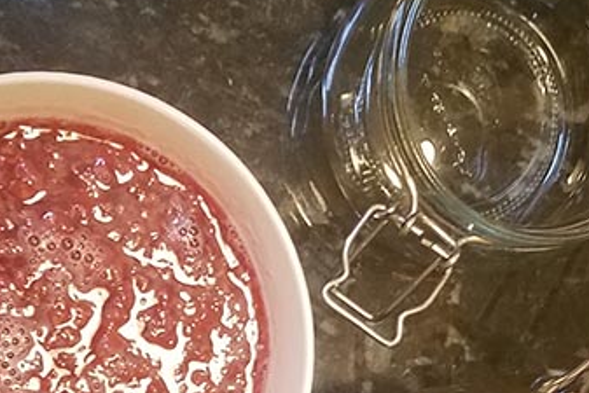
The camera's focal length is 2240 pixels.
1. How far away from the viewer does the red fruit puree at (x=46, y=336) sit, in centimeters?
roughly 62 centimeters
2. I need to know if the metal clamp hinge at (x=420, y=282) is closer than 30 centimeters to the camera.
no
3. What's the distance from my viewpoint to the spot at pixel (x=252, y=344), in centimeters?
roughly 64 centimeters
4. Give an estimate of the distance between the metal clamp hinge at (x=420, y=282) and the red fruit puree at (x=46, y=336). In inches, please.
roughly 5 inches
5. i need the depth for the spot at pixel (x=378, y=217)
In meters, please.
roughly 0.66 meters
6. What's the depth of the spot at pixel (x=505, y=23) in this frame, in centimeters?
roughly 68 centimeters
